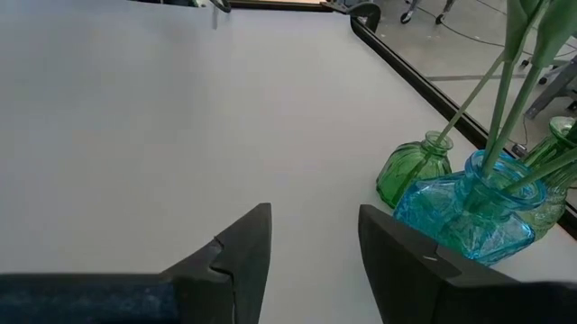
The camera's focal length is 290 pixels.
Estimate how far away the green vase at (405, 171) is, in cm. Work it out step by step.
True size ≈ 8.6 cm
Edges: (377, 189), (452, 142)
Size in the image = sqrt((452 - 377)^2 + (189 - 142)^2) = 89 px
Distance = focal length * true size / size in the image = 290 * 8.6 / 89 = 28.0 cm
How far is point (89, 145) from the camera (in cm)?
29.6
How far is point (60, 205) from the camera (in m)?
0.247
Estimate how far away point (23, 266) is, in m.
0.210
